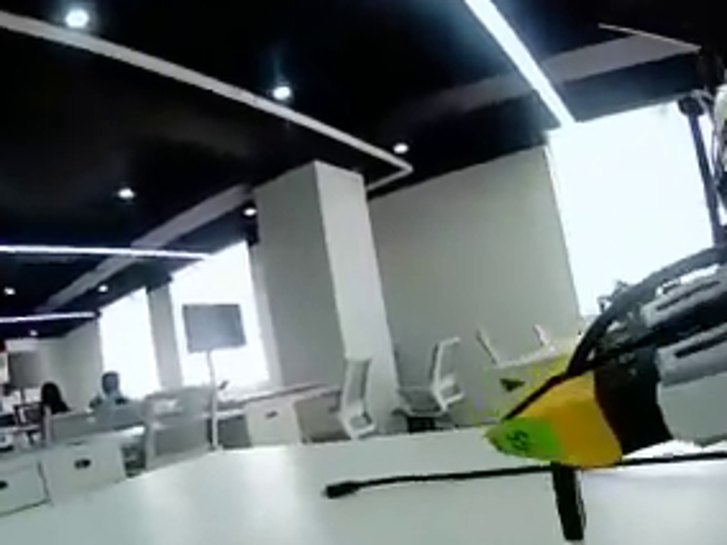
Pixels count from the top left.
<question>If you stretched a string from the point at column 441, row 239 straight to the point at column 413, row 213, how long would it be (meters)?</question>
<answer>about 0.44 m</answer>
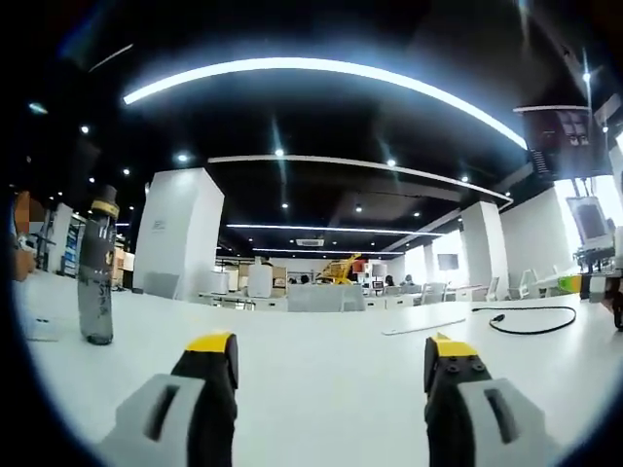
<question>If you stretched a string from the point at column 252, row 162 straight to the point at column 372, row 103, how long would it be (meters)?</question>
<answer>about 2.15 m</answer>
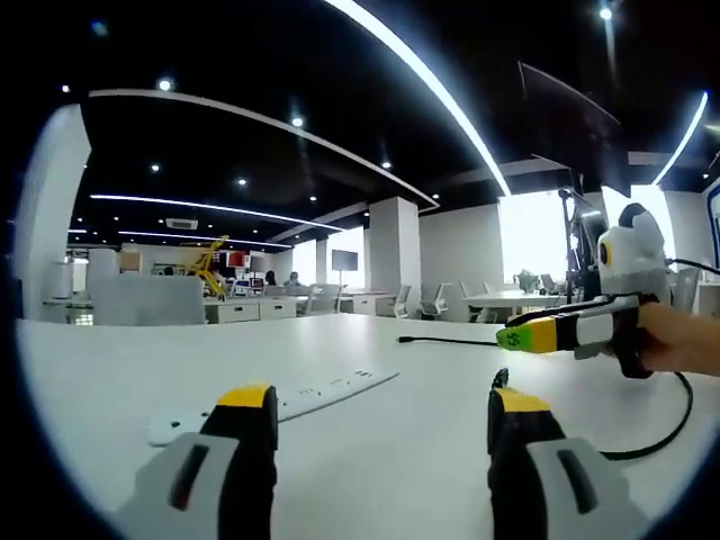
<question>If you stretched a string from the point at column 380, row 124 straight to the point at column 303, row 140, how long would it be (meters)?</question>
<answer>about 1.09 m</answer>
